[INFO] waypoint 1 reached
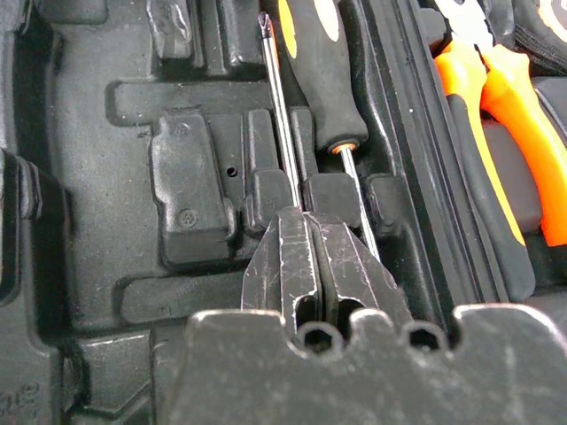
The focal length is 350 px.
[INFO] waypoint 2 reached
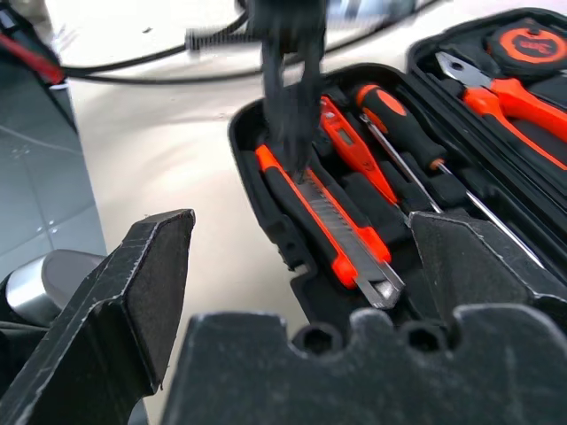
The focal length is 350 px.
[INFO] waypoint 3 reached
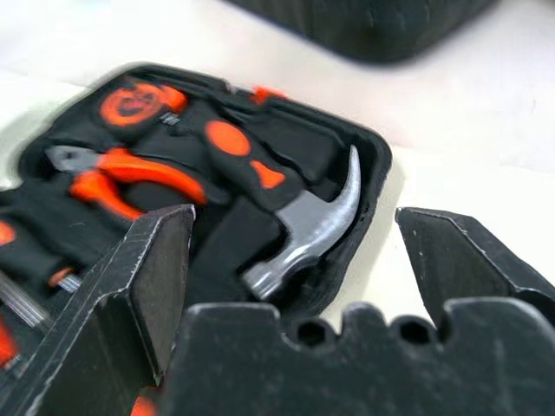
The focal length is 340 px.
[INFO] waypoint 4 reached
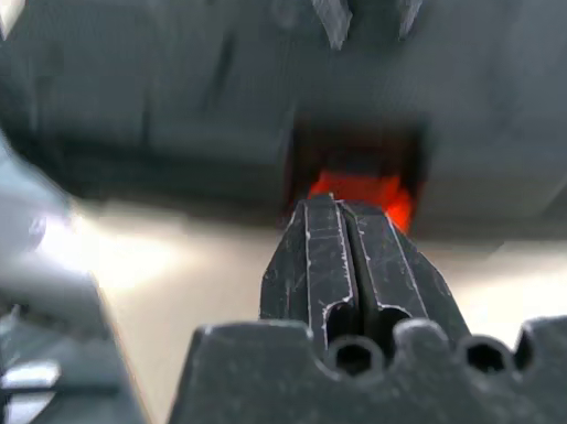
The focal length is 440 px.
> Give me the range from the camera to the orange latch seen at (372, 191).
~12.8 cm
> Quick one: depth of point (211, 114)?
~11.9 cm
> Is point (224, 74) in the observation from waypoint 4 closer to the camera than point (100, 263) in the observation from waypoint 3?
No
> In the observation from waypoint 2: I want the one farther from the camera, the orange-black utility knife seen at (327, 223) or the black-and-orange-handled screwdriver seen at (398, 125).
The black-and-orange-handled screwdriver
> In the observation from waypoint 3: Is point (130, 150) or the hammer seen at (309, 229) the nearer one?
The hammer seen at (309, 229)
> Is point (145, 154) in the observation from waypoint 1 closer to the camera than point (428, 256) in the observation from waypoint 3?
No
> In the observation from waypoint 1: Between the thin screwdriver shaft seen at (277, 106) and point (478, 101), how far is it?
~7.7 cm
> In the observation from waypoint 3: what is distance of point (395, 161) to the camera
~21.7 cm
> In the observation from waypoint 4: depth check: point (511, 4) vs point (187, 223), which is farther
Point (187, 223)
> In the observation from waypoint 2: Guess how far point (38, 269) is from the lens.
~33.6 cm
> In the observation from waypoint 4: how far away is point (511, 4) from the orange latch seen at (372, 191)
~8.0 cm
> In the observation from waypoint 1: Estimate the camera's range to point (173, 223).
~10.4 cm
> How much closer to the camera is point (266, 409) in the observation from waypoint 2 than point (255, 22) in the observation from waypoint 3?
30.2 cm
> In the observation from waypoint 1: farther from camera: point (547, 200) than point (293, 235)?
Yes
